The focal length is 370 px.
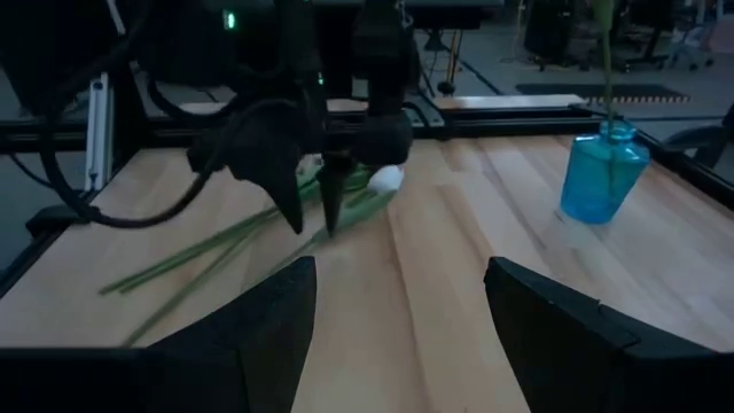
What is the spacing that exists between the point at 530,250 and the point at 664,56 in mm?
5187

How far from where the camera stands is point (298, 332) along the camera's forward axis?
0.086m

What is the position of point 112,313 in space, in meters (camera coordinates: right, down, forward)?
(-0.203, 0.083, 0.291)

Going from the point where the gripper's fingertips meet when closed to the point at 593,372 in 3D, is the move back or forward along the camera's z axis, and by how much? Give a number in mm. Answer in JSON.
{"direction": "back", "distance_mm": 46}

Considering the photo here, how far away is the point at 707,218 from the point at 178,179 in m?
0.610

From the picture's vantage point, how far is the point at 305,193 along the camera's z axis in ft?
1.372

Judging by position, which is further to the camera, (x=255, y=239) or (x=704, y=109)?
(x=704, y=109)

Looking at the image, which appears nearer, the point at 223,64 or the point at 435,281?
the point at 223,64

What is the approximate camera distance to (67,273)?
0.326 m

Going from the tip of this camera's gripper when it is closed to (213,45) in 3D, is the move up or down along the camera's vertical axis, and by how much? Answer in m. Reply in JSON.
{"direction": "up", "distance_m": 0.110}

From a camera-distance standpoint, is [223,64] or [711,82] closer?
[223,64]

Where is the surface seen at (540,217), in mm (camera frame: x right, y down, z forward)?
(184, 9, 402)

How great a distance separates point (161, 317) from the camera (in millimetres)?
289

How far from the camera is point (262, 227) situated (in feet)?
1.253

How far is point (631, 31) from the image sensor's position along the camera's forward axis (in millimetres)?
4122

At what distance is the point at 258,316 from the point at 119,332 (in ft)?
0.911

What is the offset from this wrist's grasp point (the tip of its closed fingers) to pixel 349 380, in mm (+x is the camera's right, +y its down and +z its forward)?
(-25, 96, 140)

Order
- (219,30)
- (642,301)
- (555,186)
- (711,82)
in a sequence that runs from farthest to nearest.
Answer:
(711,82)
(555,186)
(642,301)
(219,30)

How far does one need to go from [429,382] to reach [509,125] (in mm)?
438

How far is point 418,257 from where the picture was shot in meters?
0.348

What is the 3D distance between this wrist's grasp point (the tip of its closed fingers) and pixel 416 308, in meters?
0.202

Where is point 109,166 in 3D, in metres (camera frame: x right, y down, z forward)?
(-0.324, -0.052, 0.458)

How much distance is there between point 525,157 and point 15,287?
571 millimetres

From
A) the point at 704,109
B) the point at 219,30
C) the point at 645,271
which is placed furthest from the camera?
the point at 704,109

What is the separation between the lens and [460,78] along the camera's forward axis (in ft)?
11.777

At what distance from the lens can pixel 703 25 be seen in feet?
12.959

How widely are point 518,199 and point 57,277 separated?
0.464 m
